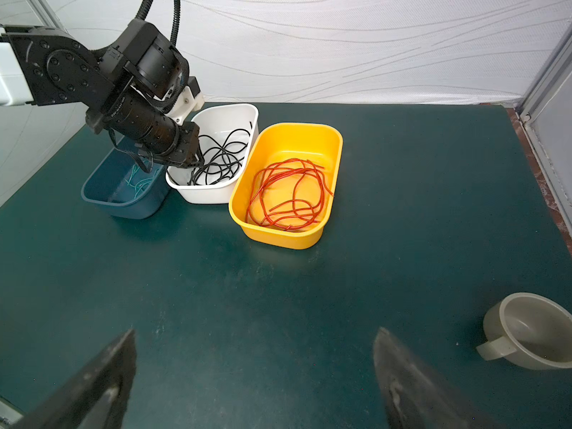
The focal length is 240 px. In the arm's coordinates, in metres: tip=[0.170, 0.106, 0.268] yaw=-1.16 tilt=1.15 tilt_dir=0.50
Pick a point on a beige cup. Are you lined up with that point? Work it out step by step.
Beige cup: pixel (534, 331)
Where the gripper would land, going straight down: (290, 389)
Gap right in the picture ≈ 0.281 m
Gap up in the picture ≈ 0.044 m
Picture right, in the arm's axes = (cos(yaw), sin(yaw)) = (cos(-1.16), sin(-1.16)) = (0.399, -0.917)
Picture up, in the arm's axes = (-sin(yaw), cos(yaw)) = (0.917, 0.399)
Move = gap right × picture right + gap up × picture up = 0.281 × (0.399, -0.917) + 0.044 × (0.917, 0.399) = (0.152, -0.240) m
Target = tip + move = (0.170, 0.106) + (0.152, -0.240) = (0.322, -0.134) m
Length of the move = √(0.152² + (-0.240)²) = 0.284 m
Lined up (within 0.02 m)? 0.284 ≥ 0.02, so no
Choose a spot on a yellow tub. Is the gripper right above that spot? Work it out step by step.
Yellow tub: pixel (271, 238)
Where the gripper would land, going straight down: (290, 389)
Gap right in the picture ≈ -0.009 m
Gap up in the picture ≈ 0.177 m
Picture right, in the arm's axes = (cos(yaw), sin(yaw)) = (cos(-1.16), sin(-1.16)) = (0.399, -0.917)
Picture up, in the arm's axes = (-sin(yaw), cos(yaw)) = (0.917, 0.399)
Move = gap right × picture right + gap up × picture up = -0.009 × (0.399, -0.917) + 0.177 × (0.917, 0.399) = (0.159, 0.079) m
Target = tip + move = (0.170, 0.106) + (0.159, 0.079) = (0.329, 0.185) m
Length of the move = √(0.159² + 0.079²) = 0.178 m
Lined up (within 0.02 m)? 0.178 ≥ 0.02, so no
